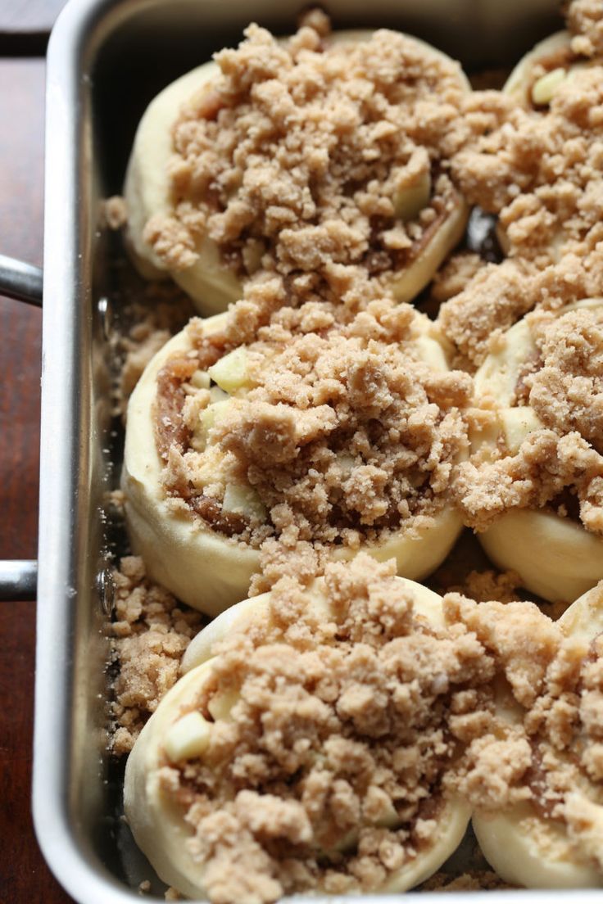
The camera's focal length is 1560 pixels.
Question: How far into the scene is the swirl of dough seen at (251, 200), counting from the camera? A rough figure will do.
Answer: 39 centimeters.

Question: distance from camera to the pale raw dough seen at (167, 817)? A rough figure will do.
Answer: 33 centimeters.

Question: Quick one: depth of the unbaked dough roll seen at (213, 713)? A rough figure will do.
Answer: 34 centimeters.

